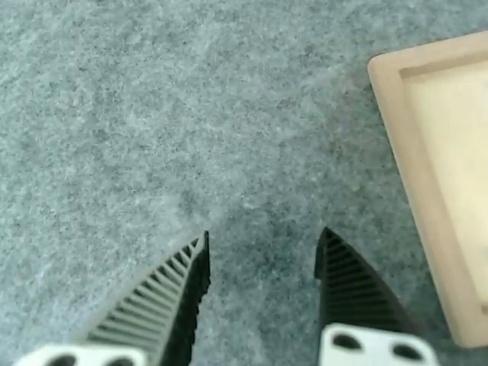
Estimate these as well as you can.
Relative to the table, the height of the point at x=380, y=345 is 2.7 in.
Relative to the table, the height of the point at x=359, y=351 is 2.7 in.
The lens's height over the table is 5.9 in.
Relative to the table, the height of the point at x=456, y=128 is 0.0 in.
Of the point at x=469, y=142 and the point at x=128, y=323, the point at x=469, y=142 is lower.
